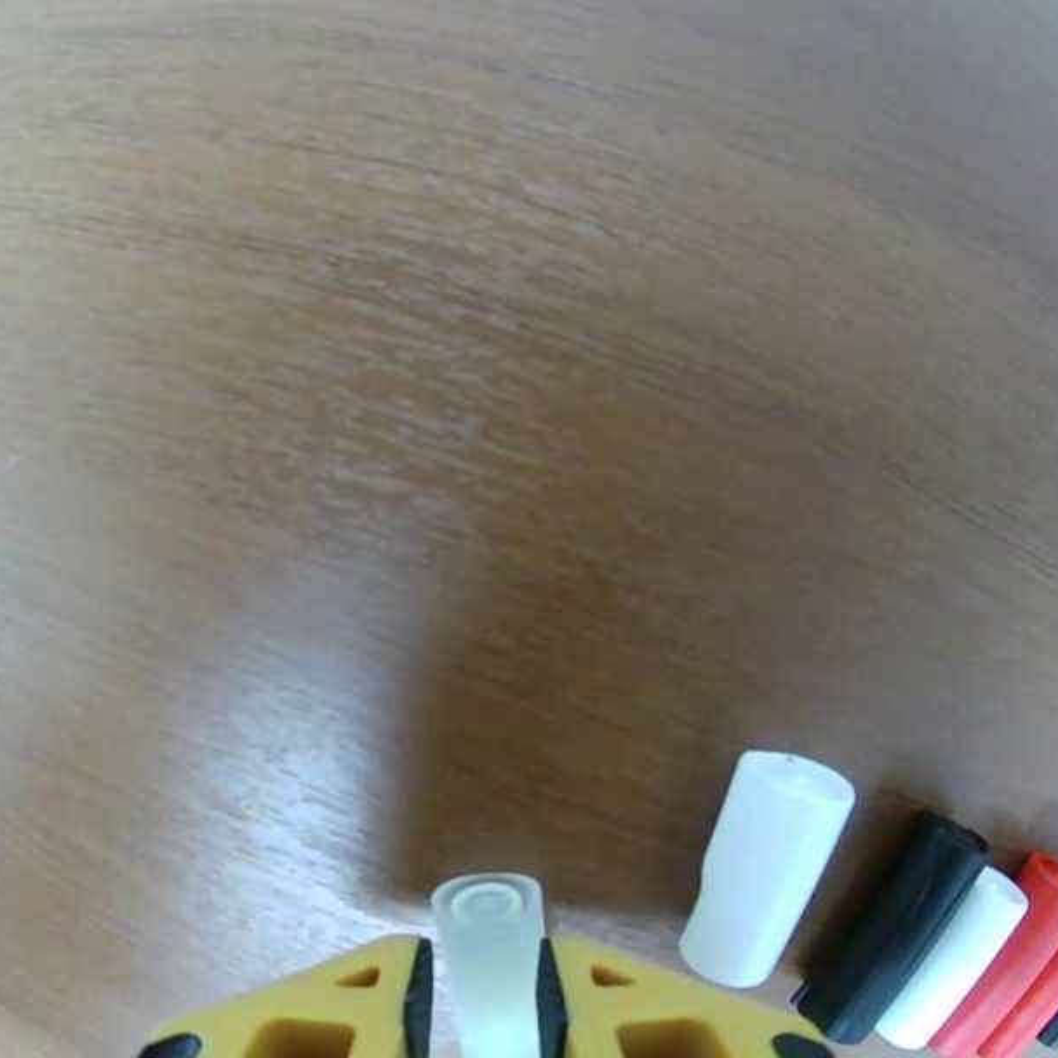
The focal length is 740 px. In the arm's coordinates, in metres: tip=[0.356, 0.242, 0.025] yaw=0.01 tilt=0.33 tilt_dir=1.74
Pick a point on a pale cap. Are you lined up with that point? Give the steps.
Pale cap: pixel (486, 924)
Spot straight below the gripper: (523, 921)
Gap right in the picture ≈ -0.006 m
Gap up in the picture ≈ 0.000 m
Picture right, in the arm's axes = (cos(yaw), sin(yaw)) = (cos(0.01), sin(0.01)) = (1.000, 0.010)
Picture up, in the arm's axes = (-sin(yaw), cos(yaw)) = (-0.010, 1.000)
Move = gap right * picture right + gap up * picture up = -0.006 * (1.000, 0.010) + 0.000 * (-0.010, 1.000) = (-0.006, 0.000) m
Target = tip + move = (0.356, 0.242) + (-0.006, 0.000) = (0.350, 0.242) m
Distance to move = sqrt((-0.006)^2 + 0.000^2) = 0.006 m
Lined up (within 0.02 m)? 0.006 < 0.02, so yes
